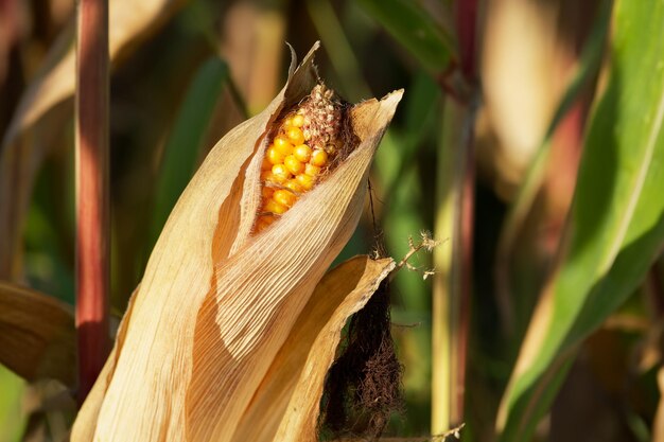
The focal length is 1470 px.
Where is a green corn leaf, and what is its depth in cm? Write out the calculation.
Location: (187, 140)
Edge pixels: (149, 246), (216, 59)
Size in pixels = sqrt((216 - 149)^2 + (246 - 59)^2) = 199 px
Real size ≈ 11.0 cm
Depth = focal length * real size / size in pixels = 1470 * 11.0 / 199 = 81.3 cm
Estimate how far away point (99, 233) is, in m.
0.642
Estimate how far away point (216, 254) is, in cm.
60.1
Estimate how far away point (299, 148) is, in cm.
58.6
